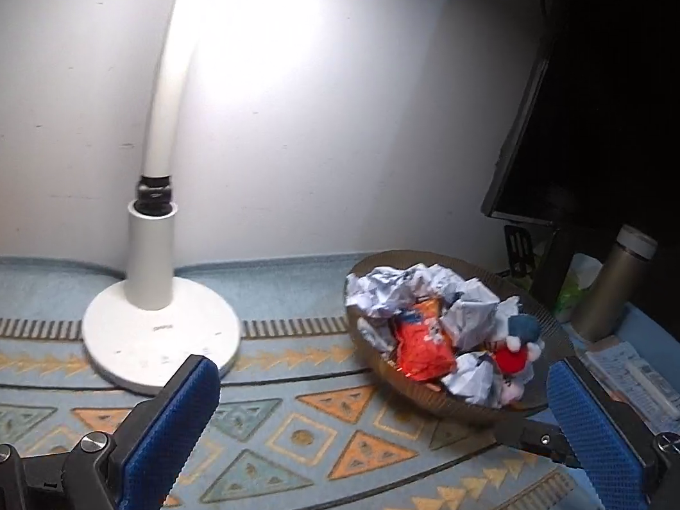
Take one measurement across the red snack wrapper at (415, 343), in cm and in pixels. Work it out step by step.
Actual size ≈ 4.7 cm
Endpoints: (398, 348), (446, 335)
Size in the image = √((446 − 398)² + (348 − 335)²) = 50 px
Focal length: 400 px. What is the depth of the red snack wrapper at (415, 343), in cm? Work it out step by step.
Distance = focal length × actual size ÷ size in the image = 400 × 4.7 ÷ 50 = 37.6 cm
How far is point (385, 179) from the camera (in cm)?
49.7
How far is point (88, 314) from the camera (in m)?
0.294
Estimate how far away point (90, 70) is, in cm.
27.2
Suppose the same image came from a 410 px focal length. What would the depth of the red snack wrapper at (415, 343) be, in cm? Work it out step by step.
Distance = focal length × actual size ÷ size in the image = 410 × 4.7 ÷ 50 = 38.5 cm
